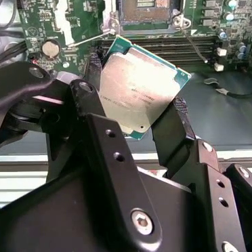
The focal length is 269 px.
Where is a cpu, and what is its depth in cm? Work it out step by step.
Pixel: (139, 90)
Endpoints: (101, 71), (165, 108)
Apparent size = sqrt((165 - 101)**2 + (108 - 71)**2) = 74 px
Real size ~ 4.2 cm
Depth = focal length * real size / apparent size = 269 * 4.2 / 74 = 15.3 cm
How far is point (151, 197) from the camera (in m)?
0.081
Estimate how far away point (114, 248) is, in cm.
6.0
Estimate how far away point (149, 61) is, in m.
0.139
